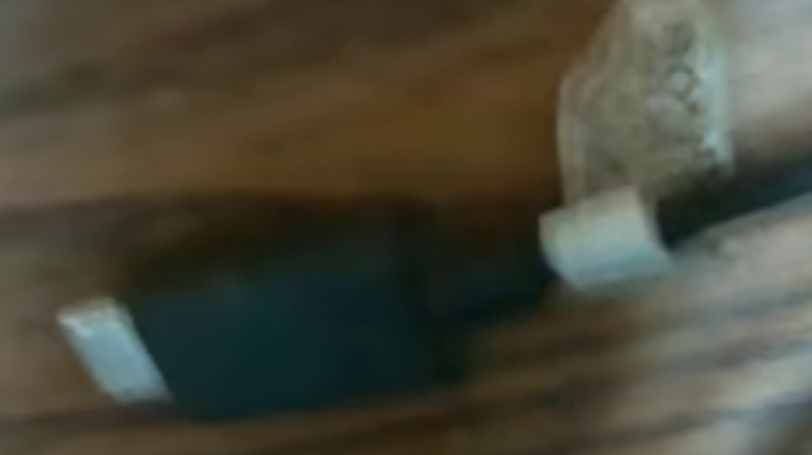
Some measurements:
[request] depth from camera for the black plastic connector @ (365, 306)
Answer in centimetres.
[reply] 7.8 centimeters
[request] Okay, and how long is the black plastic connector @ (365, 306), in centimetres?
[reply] 3.4 centimeters
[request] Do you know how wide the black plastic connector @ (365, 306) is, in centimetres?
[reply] 1.2 centimeters
